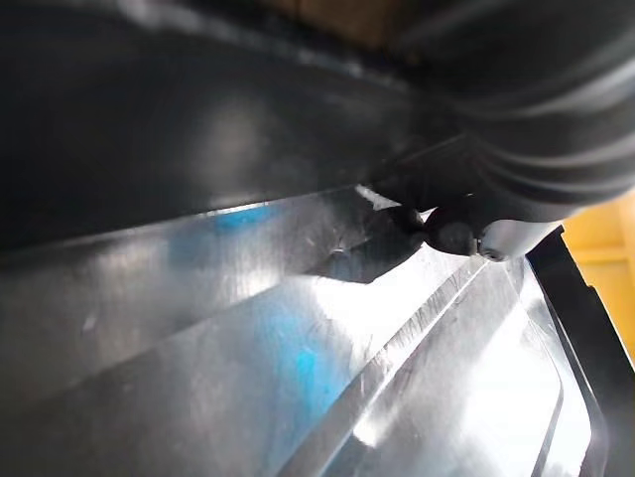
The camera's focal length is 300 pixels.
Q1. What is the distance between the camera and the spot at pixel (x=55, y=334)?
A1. 4.7 cm.

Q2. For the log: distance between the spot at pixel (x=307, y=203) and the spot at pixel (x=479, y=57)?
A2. 5.1 cm.

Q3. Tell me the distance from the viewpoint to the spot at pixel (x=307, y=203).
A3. 8.1 cm.

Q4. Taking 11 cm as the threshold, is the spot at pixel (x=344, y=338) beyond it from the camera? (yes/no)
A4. No.

